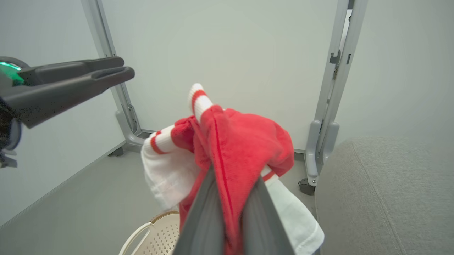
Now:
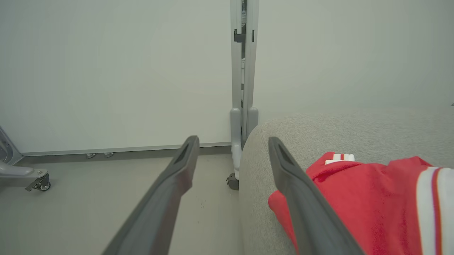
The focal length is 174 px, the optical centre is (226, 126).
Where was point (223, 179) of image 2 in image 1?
[295, 182]
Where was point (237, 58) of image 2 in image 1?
[329, 76]
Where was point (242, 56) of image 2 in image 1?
[334, 76]
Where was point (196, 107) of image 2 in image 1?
[280, 114]
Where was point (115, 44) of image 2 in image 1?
[229, 59]
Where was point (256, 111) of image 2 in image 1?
[337, 126]
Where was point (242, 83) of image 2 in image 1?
[328, 98]
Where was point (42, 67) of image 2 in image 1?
[174, 70]
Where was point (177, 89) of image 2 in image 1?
[267, 97]
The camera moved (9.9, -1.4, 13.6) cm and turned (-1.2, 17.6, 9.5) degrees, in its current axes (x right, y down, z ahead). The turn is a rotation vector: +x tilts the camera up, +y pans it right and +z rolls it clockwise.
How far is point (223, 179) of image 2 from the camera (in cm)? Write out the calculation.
Match in image 1: (295, 182)
Lens distortion: small
Without the rotation = (295, 182) rotated by (1.2, -17.6, -9.5) degrees = (245, 167)
Disparity in x = 245 - 223 = 22 px
Pixels from centre = 245 - 226 = 19 px
Depth = (focal length * move right - pixels from centre * move ahead) / disparity = (174 * 9.9 - 19 * 13.6) / 22 = (1722.6 - 258.4) / 22 = 1464.2 / 22 = 66.6 cm
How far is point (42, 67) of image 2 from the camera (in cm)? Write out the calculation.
Match in image 1: (174, 70)
Lens distortion: too large to triangulate
Estimated depth ~ 55.6 cm
